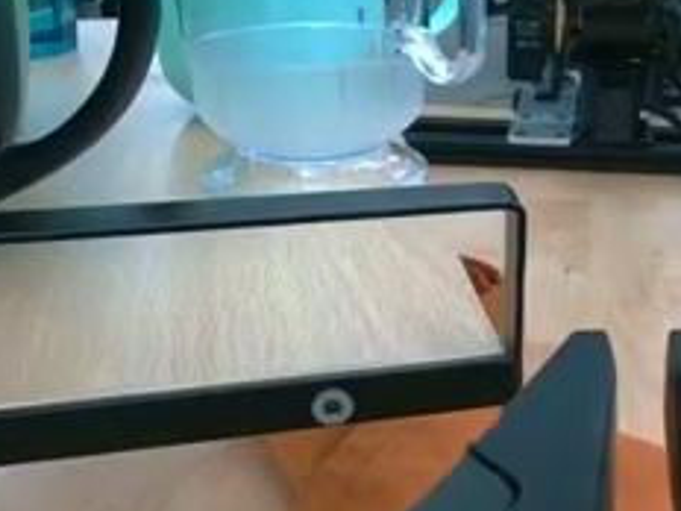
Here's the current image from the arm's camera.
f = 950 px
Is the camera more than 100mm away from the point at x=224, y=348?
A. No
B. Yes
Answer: B
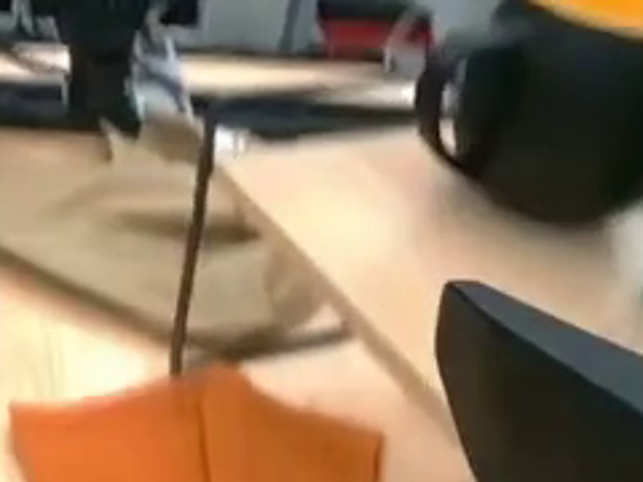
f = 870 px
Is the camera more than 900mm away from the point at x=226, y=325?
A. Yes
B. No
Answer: B
